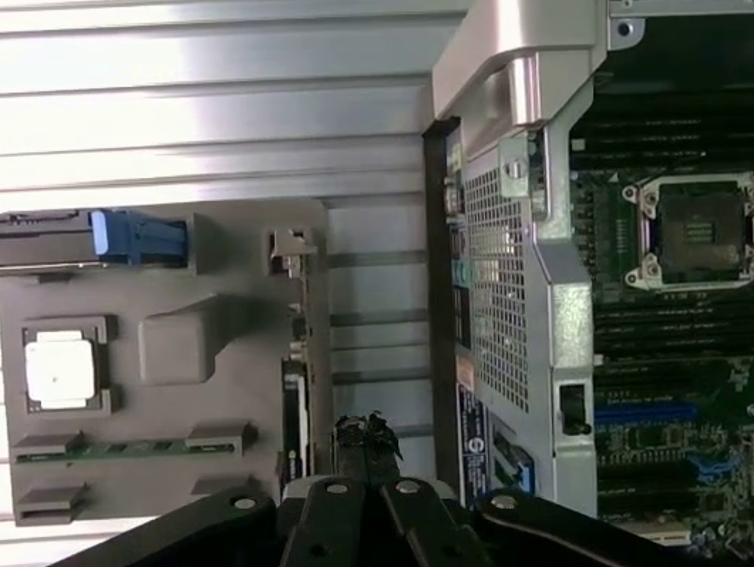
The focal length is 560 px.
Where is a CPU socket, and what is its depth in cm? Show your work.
Position in the image: (702, 230)
Edges: (696, 176), (701, 288)
Size in the image = sqrt((701 - 696)^2 + (288 - 176)^2) = 112 px
True size ≈ 7.4 cm
Depth = focal length * true size / size in the image = 560 * 7.4 / 112 = 37.0 cm
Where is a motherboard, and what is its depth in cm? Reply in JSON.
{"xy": [683, 194], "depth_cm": 36.3}
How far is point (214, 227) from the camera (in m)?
0.37
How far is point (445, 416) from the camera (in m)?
0.37
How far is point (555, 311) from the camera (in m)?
0.21
